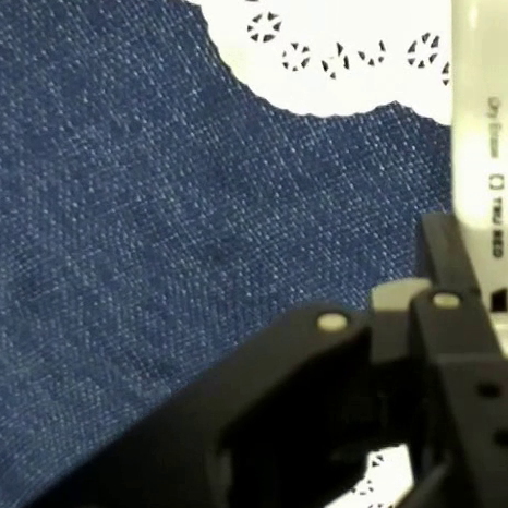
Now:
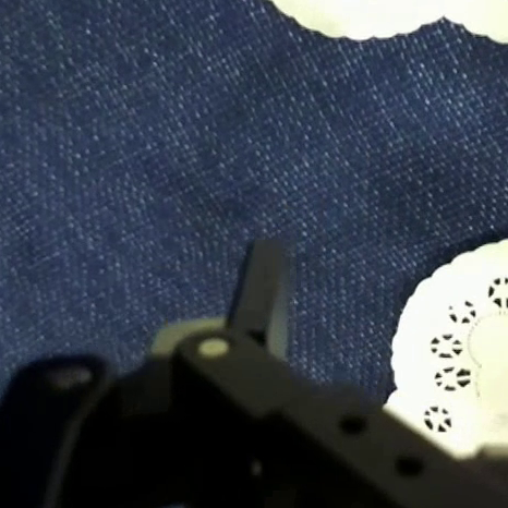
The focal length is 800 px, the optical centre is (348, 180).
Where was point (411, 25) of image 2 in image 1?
[367, 106]
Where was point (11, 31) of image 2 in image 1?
[16, 98]
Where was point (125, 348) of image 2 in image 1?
[116, 370]
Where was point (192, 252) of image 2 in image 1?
[176, 289]
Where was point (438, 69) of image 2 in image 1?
[391, 141]
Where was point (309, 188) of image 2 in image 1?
[279, 237]
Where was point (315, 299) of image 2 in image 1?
hidden
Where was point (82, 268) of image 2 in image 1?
[78, 300]
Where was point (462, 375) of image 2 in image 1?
hidden
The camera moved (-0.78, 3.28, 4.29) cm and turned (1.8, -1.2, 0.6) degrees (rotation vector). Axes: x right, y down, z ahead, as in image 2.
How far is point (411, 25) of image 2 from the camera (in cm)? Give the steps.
In image 1: (367, 106)
Lens distortion: small
Without the rotation = (367, 106) rotated by (-1.8, 1.2, -0.6) degrees = (383, 131)
Parallax in y = 131 − 25 = 106 px
Pixels from centre = 131 − 180 = -49 px
Depth = (focal length × move down − pixels from centre × move ahead) / parallax = (800 × 3.28 − (-49) × 4.29) / 106 = (2624 − (-210.21)) / 106 = 2834.21 / 106 = 26.7 cm
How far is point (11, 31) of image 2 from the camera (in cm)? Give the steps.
In image 1: (16, 98)
Lens distortion: small
Without the rotation = (16, 98) rotated by (-1.8, 1.2, -0.6) degrees = (36, 127)
Parallax in y = 127 − 31 = 96 px
Pixels from centre = 127 − 180 = -53 px
Depth = (focal length × move down − pixels from centre × move ahead) / parallax = (800 × 3.28 − (-53) × 4.29) / 96 = (2624 − (-227.37)) / 96 = 2851.37 / 96 = 29.7 cm
